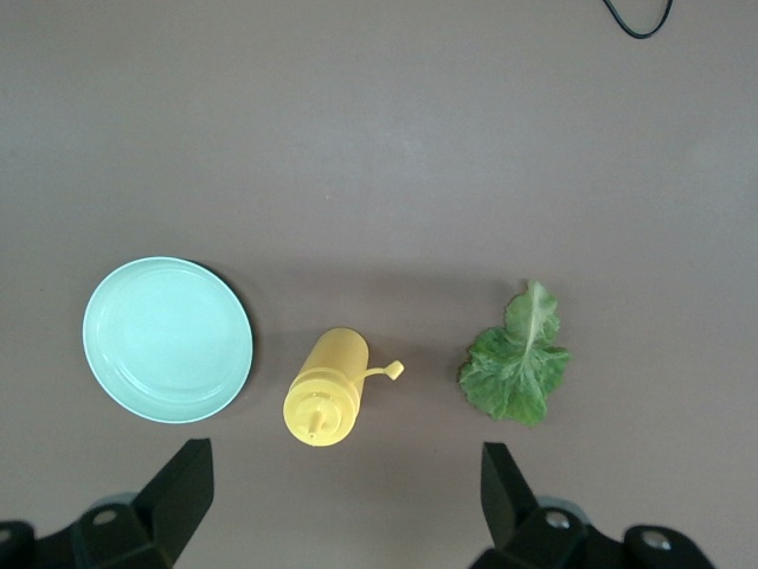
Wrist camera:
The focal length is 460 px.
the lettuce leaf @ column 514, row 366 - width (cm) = 10.4
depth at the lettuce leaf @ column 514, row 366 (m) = 0.522
